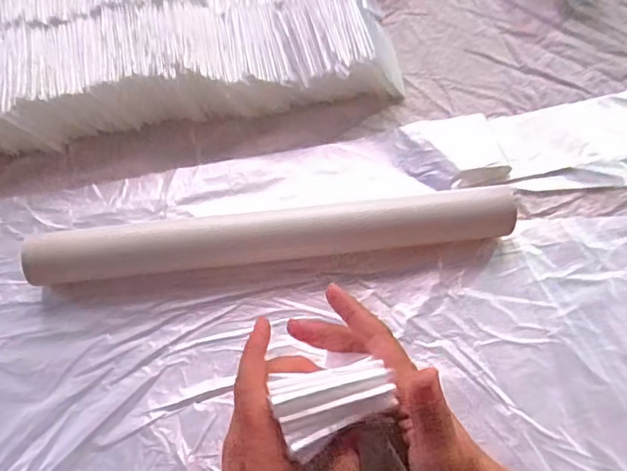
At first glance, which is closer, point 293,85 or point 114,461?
point 114,461

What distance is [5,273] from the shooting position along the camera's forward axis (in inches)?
15.70

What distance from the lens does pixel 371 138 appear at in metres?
0.47

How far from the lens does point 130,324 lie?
15.20 inches

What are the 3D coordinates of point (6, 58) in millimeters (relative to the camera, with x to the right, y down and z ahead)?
(-258, -149, 429)

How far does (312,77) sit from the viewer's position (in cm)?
45.8

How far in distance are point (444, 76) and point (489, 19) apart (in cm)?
9.6

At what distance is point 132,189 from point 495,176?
0.30 m

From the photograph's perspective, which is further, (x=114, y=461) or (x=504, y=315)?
(x=504, y=315)

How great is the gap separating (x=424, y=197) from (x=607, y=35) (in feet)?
0.94

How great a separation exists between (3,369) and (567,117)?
50.0 centimetres

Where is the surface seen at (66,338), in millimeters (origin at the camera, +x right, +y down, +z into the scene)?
(-182, 76, 377)

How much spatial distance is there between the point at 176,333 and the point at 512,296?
0.25 metres

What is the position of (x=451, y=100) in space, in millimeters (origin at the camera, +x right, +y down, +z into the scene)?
(126, -124, 500)

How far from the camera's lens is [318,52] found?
46.2 cm

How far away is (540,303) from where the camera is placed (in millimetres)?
402

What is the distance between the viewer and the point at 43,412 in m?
0.35

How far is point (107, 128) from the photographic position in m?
0.47

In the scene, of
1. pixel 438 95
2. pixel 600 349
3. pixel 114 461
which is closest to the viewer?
pixel 114 461

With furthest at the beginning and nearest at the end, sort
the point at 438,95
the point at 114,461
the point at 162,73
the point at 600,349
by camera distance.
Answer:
the point at 438,95 > the point at 162,73 > the point at 600,349 > the point at 114,461

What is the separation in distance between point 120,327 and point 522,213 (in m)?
0.33

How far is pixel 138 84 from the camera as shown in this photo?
1.418 feet

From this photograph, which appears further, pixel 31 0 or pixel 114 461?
pixel 31 0
